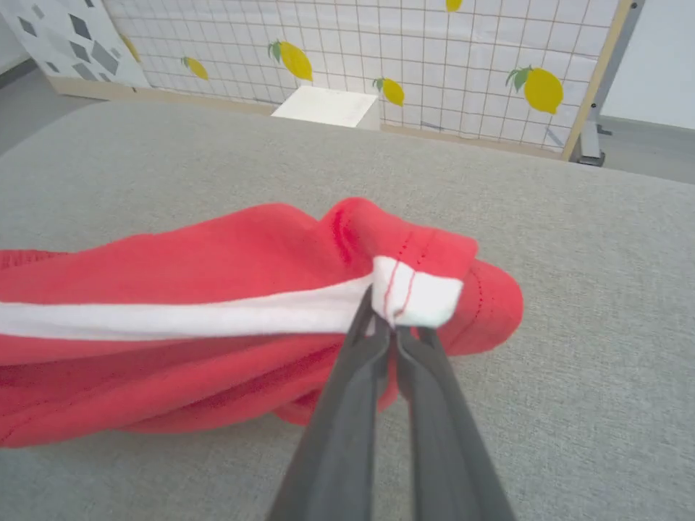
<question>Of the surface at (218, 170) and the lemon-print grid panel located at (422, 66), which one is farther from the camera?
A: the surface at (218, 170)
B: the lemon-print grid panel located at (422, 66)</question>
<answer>B</answer>
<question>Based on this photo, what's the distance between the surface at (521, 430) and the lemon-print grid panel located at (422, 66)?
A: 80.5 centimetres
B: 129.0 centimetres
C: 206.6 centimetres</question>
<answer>A</answer>
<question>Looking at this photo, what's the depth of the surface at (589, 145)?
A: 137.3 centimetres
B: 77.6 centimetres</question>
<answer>B</answer>
